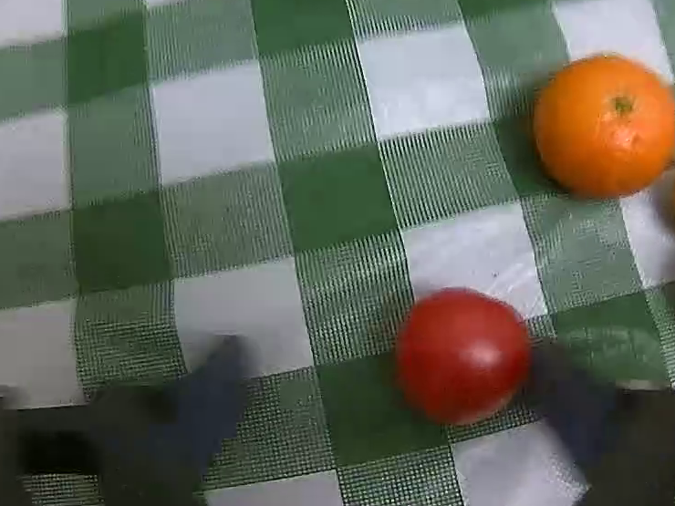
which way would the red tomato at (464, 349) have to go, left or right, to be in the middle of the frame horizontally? Left.
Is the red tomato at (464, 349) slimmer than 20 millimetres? No.
